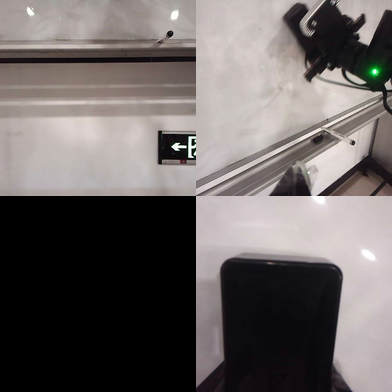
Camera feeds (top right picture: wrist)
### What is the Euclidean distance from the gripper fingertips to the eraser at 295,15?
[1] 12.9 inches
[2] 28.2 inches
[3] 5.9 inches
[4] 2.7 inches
1

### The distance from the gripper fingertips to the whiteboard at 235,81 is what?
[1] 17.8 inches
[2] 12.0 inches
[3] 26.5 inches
2

